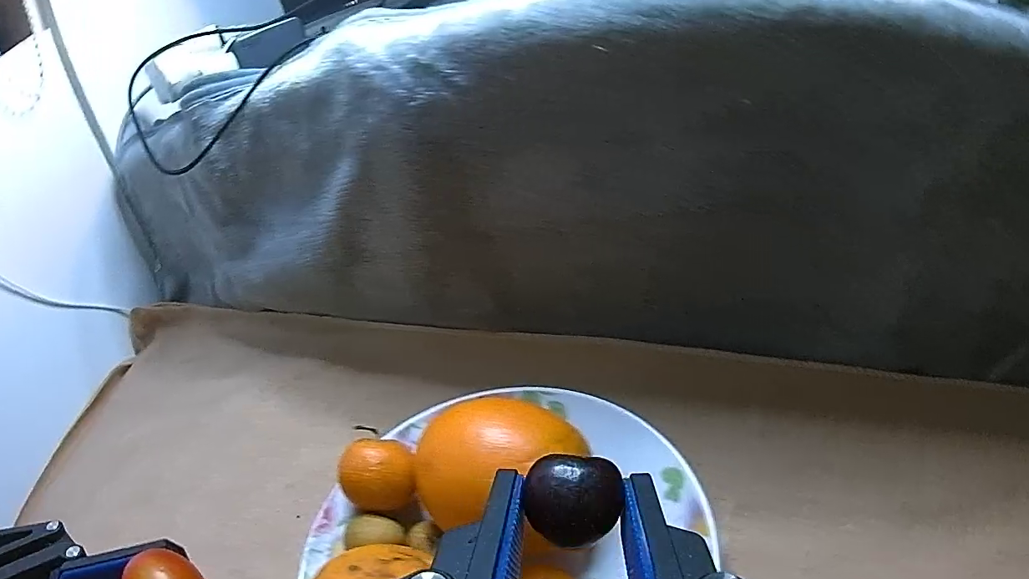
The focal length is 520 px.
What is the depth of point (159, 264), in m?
0.42
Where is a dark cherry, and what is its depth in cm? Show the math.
Position in the image: (572, 514)
Edges: (572, 455), (572, 549)
Span in the image = 549 - 455 = 94 px
Physical span: about 2.2 cm
Distance = focal length * physical span / span in the image = 520 * 2.2 / 94 = 12.2 cm
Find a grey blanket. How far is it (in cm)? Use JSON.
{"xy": [687, 165], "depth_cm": 18.7}
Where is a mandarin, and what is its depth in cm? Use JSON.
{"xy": [377, 473], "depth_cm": 20.3}
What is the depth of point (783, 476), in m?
0.21
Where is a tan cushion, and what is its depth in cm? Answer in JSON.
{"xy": [856, 497], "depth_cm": 19.3}
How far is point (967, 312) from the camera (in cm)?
18.0
